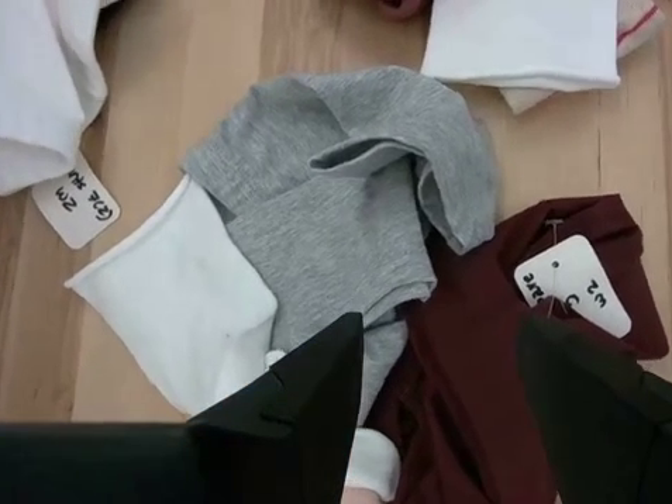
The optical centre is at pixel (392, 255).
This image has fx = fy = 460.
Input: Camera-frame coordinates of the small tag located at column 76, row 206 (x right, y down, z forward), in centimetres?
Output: -17.4, -2.7, 24.8
